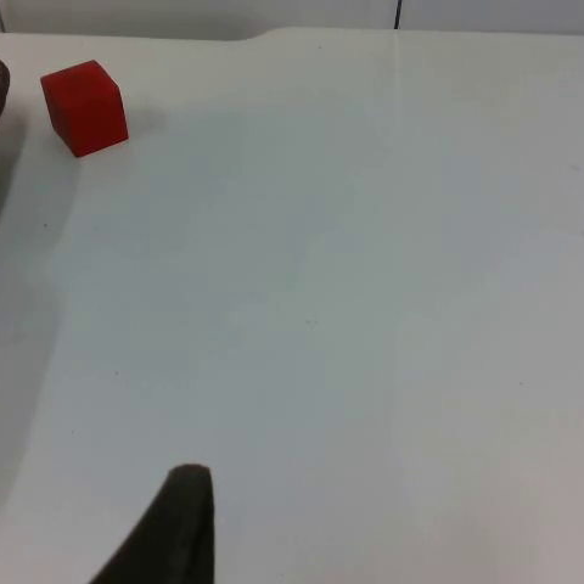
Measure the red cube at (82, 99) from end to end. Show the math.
Physical size ≈ 6.6 cm
Edges: (72, 67), (99, 148)
Size in the image = √((99 − 72)² + (148 − 67)²) = 85 px
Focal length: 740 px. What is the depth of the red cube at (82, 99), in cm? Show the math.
Distance = focal length × physical size ÷ size in the image = 740 × 6.6 ÷ 85 = 57.5 cm
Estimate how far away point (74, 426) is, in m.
0.444
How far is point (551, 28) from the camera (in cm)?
72.8
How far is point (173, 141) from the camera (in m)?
0.622
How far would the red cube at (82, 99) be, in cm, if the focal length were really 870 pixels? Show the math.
Distance = focal length × physical size ÷ size in the image = 870 × 6.6 ÷ 85 = 67.6 cm
